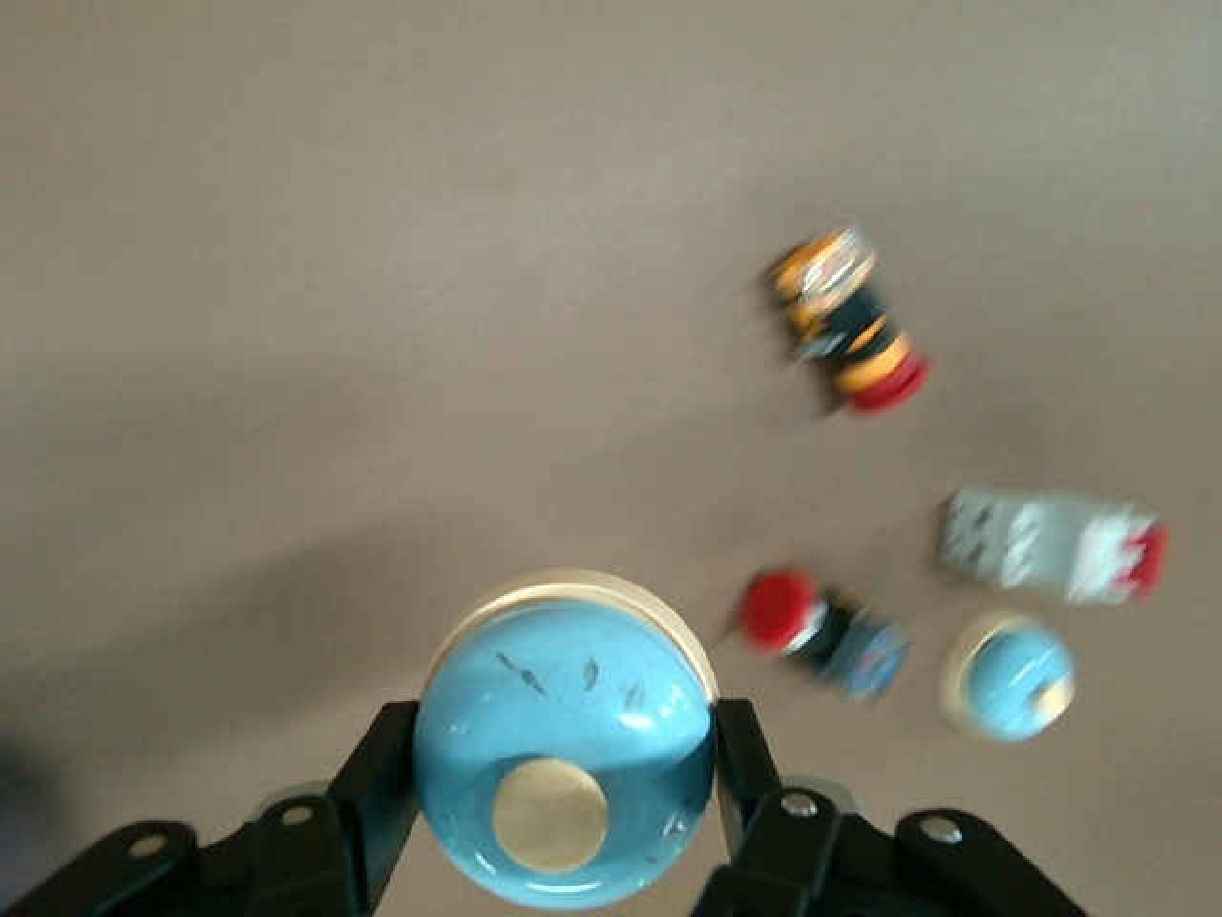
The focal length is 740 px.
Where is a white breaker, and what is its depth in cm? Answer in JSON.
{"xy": [1053, 545], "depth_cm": 34.5}
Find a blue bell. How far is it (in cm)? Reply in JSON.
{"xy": [564, 755], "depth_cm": 12.4}
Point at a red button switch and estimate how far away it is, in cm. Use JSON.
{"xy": [820, 631], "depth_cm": 33.7}
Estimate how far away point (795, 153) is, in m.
0.322
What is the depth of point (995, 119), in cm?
35.3
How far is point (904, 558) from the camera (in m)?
0.383
